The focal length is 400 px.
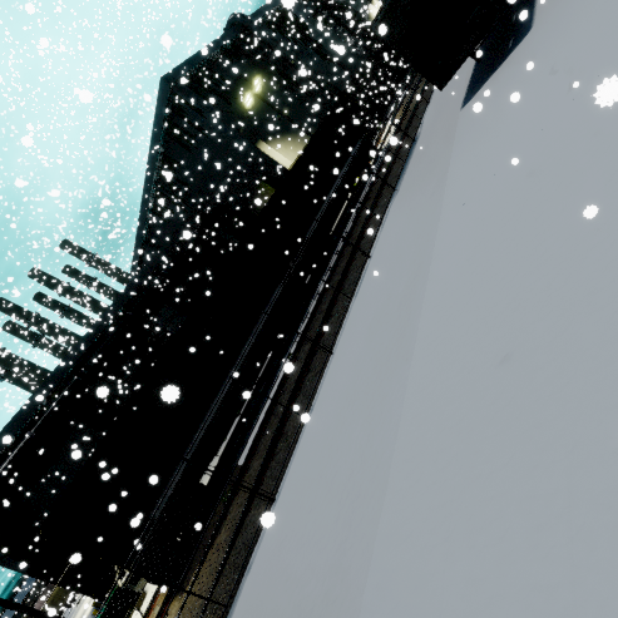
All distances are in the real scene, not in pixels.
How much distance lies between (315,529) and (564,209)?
6120 millimetres

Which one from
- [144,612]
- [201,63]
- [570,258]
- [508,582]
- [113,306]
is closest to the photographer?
[508,582]

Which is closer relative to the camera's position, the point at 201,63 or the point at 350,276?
the point at 350,276

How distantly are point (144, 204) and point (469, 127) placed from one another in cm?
3746

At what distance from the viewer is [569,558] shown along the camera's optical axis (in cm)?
251

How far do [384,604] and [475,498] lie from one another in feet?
4.84

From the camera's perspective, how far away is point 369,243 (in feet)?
48.0

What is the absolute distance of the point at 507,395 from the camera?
3917 mm

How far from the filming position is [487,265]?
5811 millimetres

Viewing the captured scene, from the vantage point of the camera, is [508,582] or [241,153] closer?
[508,582]

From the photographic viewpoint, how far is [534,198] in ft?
18.5

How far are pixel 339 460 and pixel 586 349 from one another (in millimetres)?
5017

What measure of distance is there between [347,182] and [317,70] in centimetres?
2605

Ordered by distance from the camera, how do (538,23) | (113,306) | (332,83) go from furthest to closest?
(332,83)
(113,306)
(538,23)

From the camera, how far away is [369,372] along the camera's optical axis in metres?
8.38

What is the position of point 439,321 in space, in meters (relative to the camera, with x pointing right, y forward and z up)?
(2.08, 6.18, -0.21)

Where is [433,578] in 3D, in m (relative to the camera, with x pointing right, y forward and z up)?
(1.15, 3.47, -2.48)

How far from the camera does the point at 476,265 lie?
6.09m

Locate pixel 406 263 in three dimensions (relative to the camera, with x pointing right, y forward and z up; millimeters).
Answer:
(2578, 10323, 1152)

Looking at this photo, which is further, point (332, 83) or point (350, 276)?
point (332, 83)

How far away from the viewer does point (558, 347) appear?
367cm

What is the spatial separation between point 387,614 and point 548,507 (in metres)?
2.02

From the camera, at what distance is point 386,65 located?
50890 mm
